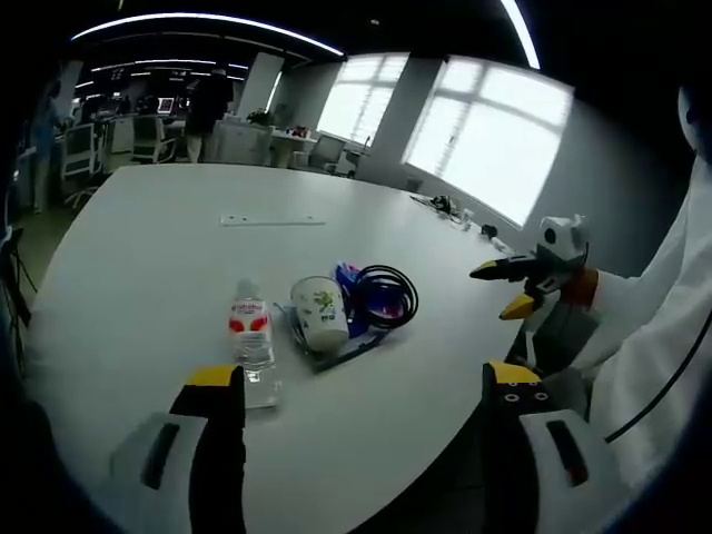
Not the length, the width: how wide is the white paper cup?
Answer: 5.6 cm.
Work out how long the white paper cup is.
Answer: 9.6 cm.
